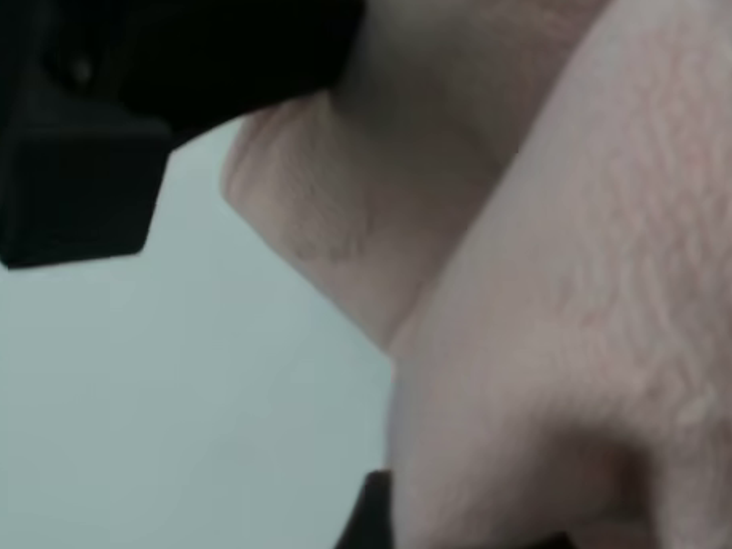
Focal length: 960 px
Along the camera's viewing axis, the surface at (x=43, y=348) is 12.1 in out.
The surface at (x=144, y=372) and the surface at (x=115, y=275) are 1.1 in apart.
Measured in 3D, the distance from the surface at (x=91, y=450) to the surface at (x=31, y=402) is 1.4 in.
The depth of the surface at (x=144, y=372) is 10.8 in.
